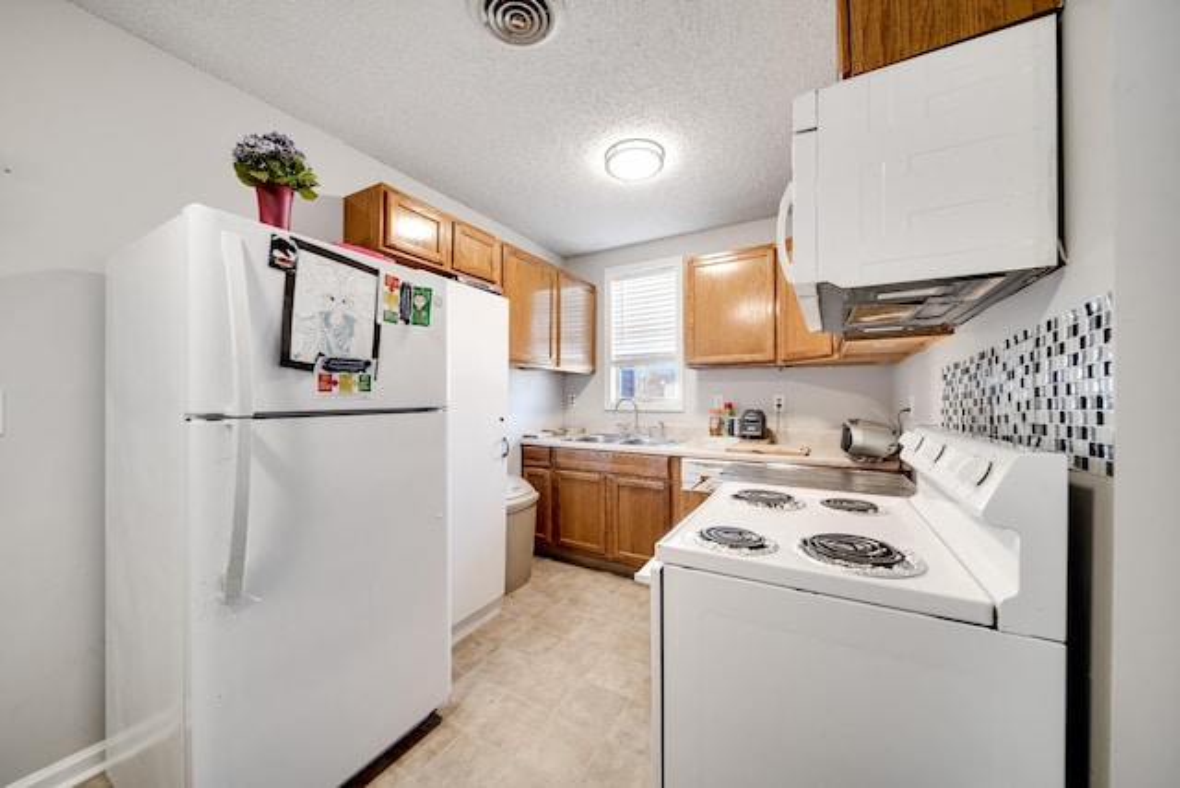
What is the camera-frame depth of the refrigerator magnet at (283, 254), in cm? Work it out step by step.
Opposite edges: (282, 236), (282, 271)
Real size across the view ≈ 9.5 cm
Size in pixels = 271 − 236 = 35 px
Focal length ≈ 410 px
Distance = focal length × real size / size in pixels = 410 × 9.5 / 35 = 111.3 cm
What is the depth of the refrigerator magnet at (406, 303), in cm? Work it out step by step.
Opposite edges: (406, 281), (405, 324)
Real size across the view ≈ 14.6 cm
Size in pixels = √((406 − 405)² + (324 − 281)²) = 43 px
Distance = focal length × real size / size in pixels = 410 × 14.6 / 43 = 139.2 cm
